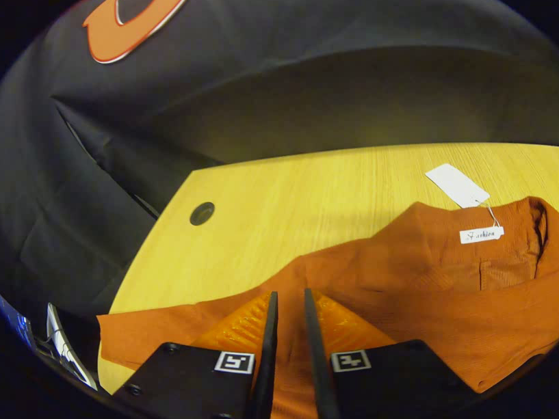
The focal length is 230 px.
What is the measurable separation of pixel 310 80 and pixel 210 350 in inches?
12.33

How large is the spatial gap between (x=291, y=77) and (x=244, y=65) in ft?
0.219

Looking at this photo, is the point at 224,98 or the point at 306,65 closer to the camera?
the point at 306,65

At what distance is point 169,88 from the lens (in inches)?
10.54

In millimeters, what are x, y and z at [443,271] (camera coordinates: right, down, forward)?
(151, 67, 153)

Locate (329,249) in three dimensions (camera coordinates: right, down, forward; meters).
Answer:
(0.053, 0.048, 0.227)

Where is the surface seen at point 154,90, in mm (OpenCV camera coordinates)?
(-215, -223, 272)

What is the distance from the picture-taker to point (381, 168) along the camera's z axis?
287mm

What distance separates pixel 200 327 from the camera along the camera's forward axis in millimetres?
215

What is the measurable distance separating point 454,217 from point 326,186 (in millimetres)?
179

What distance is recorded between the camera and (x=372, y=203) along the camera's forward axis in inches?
10.04

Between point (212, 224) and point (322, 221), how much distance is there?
6.98 inches

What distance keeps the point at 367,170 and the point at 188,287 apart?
31.7 cm

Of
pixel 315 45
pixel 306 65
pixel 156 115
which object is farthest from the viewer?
pixel 156 115

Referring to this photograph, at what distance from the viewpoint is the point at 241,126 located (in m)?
0.336

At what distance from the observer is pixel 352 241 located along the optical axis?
0.223m

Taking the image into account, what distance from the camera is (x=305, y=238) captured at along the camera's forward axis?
0.850 feet

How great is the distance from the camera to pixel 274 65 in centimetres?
22.4

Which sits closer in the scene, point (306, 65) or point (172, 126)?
point (306, 65)

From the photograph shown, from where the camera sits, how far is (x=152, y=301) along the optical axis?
0.275 metres

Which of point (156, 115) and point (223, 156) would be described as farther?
point (223, 156)

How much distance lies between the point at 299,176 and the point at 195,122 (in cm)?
21.3

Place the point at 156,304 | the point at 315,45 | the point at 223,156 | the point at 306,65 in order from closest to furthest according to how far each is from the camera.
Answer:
the point at 315,45 < the point at 306,65 < the point at 156,304 < the point at 223,156
